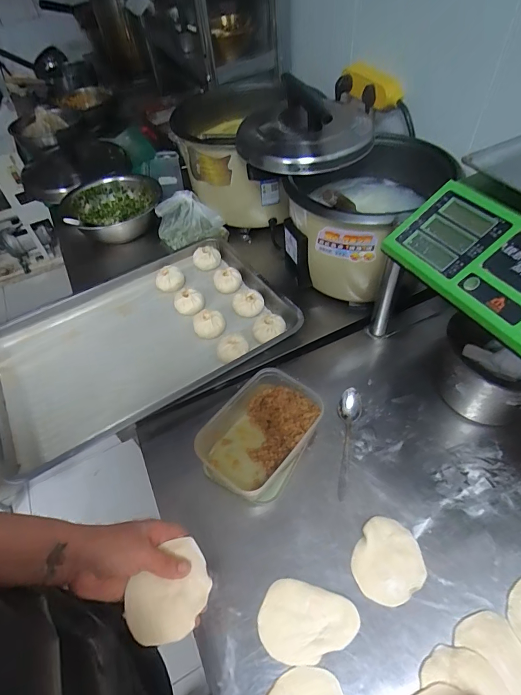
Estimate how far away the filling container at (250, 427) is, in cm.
62.9
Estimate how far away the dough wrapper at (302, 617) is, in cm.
48.7
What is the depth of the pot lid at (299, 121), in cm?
83.7
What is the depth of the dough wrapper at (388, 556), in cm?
52.3
